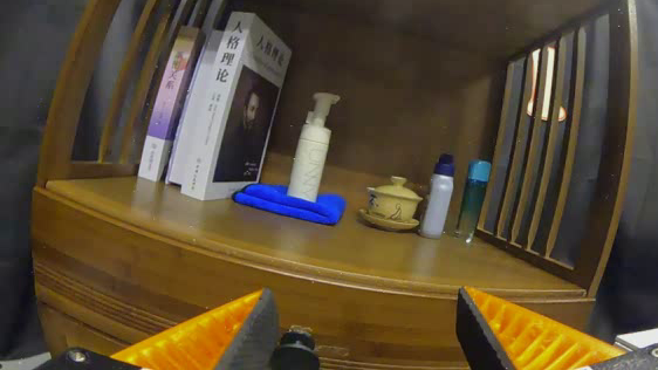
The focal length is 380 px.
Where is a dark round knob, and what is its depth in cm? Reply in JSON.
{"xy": [295, 354], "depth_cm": 21.6}
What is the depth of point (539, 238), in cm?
43.7
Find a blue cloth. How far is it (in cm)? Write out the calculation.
Pixel: (289, 203)
Edge pixels: (235, 194), (343, 211)
Size in the image = √((343 − 235)² + (211 − 194)²) = 109 px
Real size ≈ 14.3 cm
Depth = focal length × real size ÷ size in the image = 380 × 14.3 ÷ 109 = 49.9 cm
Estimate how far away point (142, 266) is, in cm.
25.8
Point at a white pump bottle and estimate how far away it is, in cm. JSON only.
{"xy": [310, 150], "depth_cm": 53.1}
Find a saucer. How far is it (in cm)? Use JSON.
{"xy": [391, 224], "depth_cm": 50.2}
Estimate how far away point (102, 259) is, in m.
0.254
